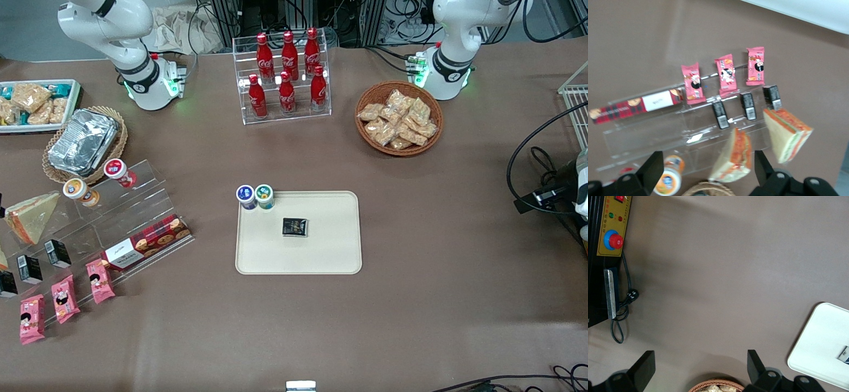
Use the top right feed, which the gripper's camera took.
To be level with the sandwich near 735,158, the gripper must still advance 15.0 cm.
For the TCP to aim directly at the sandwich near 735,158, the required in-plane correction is 3.9 cm to the right and 8.9 cm down.
